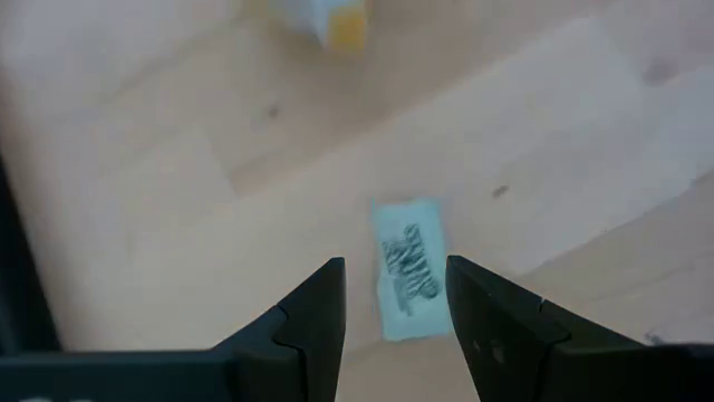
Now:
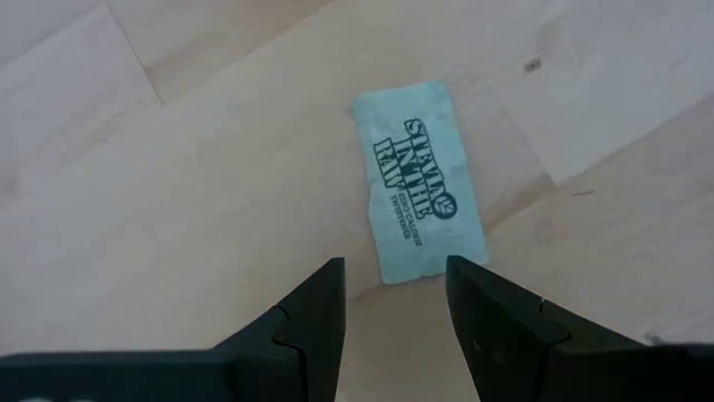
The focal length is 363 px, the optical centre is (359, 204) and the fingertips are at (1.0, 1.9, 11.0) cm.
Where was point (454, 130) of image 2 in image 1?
[440, 235]
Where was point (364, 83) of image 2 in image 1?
[378, 199]
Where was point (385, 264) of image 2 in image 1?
[387, 327]
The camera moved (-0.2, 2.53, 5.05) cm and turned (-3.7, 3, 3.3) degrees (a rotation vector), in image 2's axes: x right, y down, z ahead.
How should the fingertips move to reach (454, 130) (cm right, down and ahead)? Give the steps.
Same point in image 1: (440, 235)
Lens distortion: small
With the camera's turn undone = (440, 235) rotated by (3.7, -3, -3.3) degrees = (421, 207)
Disparity in y = 207 - 130 = 77 px
Pixels from centre = 207 - 204 = 3 px
Depth = (focal length * move down - pixels from centre * move ahead) / disparity = (363 * 2.53 - 3 * 5.05) / 77 = (918.39 - 15.15) / 77 = 903.24 / 77 = 11.7 cm
Right of the camera = (x - centre x) * depth / focal length = (454 - 359) * 11.7 / 363 = 3.1 cm
Down from the camera = (y - centre y) * depth / focal length = (130 - 204) * 11.7 / 363 = -2.4 cm
From the fingertips = (right, down, depth) - fingertips = (3.1, -2.4, 11.7) - (1.0, 1.9, 11.0) = (2.1, -4.3, 0.7) cm
Would closing now pinch that exact spot? no
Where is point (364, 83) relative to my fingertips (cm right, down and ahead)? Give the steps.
Same point in image 1: (378, 199)
Lens distortion: small
With the camera's turn undone = (378, 199) rotated by (3.7, -3, -3.3) degrees = (358, 175)
Disparity in y = 175 - 83 = 92 px
Pixels from centre = 175 - 204 = -29 px
Depth = (focal length * move down - pixels from centre * move ahead) / disparity = (363 * 2.53 - (-29) * 5.05) / 92 = (918.39 - (-146.45)) / 92 = 1064.84 / 92 = 11.6 cm
Right of the camera = (x - centre x) * depth / focal length = (364 - 359) * 11.6 / 363 = 0.2 cm
Down from the camera = (y - centre y) * depth / focal length = (83 - 204) * 11.6 / 363 = -3.9 cm
From the fingertips = (right, down, depth) - fingertips = (0.2, -3.9, 11.6) - (1.0, 1.9, 11.0) = (-0.8, -5.8, 0.6) cm
Would closing now pinch that exact spot? no
